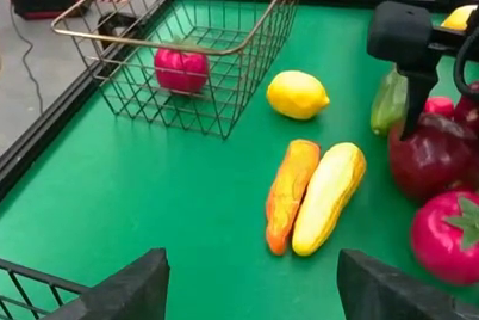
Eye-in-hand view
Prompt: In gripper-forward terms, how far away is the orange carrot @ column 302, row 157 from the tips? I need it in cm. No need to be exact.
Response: 27 centimetres

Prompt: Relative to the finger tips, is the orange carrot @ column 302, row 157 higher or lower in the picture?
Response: higher

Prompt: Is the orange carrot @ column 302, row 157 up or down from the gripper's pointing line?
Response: down

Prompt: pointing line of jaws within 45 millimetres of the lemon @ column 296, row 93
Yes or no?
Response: no

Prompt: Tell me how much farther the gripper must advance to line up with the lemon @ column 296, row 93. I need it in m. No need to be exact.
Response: 0.34 metres

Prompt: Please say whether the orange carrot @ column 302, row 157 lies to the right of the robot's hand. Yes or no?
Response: yes

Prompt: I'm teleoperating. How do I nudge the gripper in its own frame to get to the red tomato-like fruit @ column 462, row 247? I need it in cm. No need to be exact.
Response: 16 centimetres to the right, then 7 centimetres down, then 15 centimetres forward

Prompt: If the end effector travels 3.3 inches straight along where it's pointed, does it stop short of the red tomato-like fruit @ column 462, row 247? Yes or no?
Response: yes

